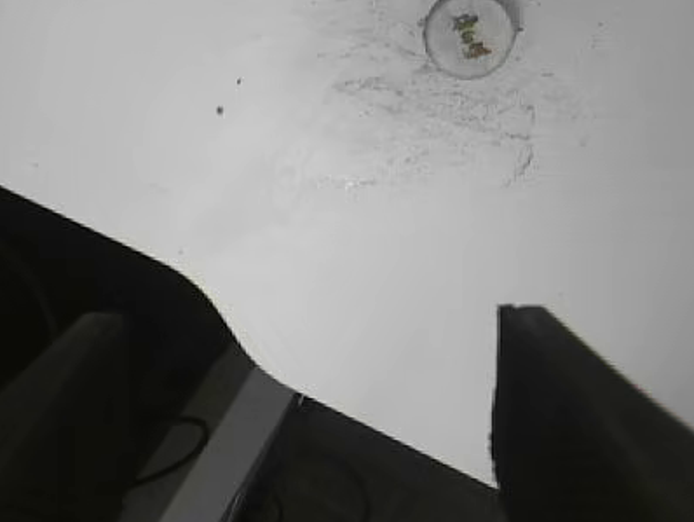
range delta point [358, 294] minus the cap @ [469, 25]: 0.051 metres
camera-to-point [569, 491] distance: 0.094 metres
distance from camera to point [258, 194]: 0.319 metres
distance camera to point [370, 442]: 1.152 metres
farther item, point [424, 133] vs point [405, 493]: point [405, 493]
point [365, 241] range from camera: 0.321 metres
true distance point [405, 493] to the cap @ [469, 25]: 0.975 metres
